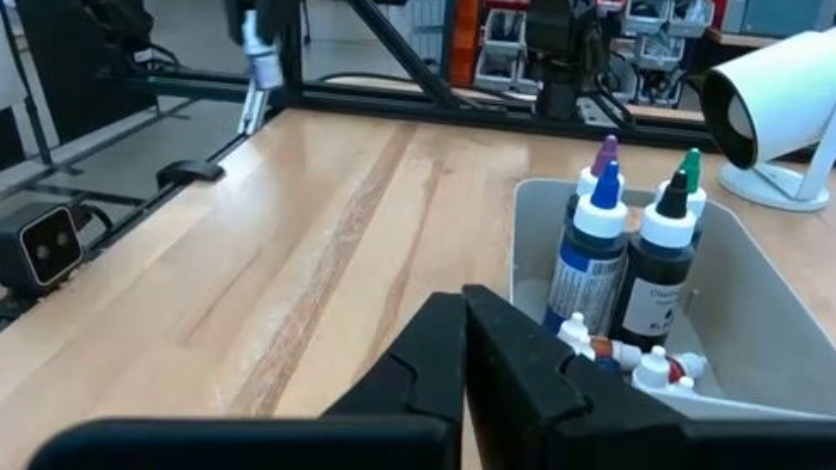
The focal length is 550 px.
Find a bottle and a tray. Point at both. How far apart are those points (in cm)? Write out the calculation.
Bottle: pixel (661, 247), depth ≈ 30.9 cm
Tray: pixel (782, 377), depth ≈ 26.8 cm
Gap across the image ≈ 7.3 cm
Depth gap = 30.9 - 26.8 = 4.1 cm
Straight-line distance = √(gap across the image² + depth gap²) = √(7.3² + 4.1²) = 8.4 cm
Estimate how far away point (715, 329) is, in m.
0.344
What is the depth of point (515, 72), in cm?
242.2
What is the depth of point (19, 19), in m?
2.227
